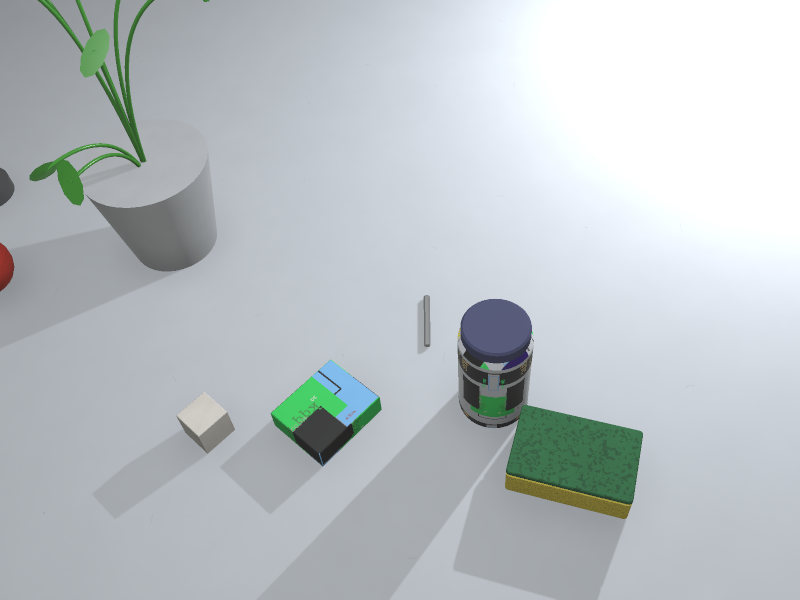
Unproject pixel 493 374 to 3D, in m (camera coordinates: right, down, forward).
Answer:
(0.082, 0.066, 0.720)

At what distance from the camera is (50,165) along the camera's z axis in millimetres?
780

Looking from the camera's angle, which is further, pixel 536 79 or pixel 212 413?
pixel 536 79

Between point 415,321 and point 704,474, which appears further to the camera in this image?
point 415,321

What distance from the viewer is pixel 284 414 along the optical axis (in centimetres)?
79.8

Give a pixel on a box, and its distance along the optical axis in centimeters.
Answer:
[326, 412], 79.6 centimeters

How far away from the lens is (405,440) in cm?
80.0

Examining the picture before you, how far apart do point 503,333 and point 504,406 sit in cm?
8.7

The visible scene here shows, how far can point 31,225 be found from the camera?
1.022m

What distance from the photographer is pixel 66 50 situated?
1.254 metres

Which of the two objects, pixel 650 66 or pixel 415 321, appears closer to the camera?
pixel 415 321

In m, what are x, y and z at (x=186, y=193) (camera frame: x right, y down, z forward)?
(-0.226, -0.113, 0.865)

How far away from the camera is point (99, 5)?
52.21 inches

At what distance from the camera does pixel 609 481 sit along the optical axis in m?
0.719

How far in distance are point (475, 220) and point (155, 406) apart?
0.421m

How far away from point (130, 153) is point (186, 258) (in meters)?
0.132

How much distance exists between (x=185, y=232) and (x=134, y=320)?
115mm

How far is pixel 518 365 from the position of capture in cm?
71.8
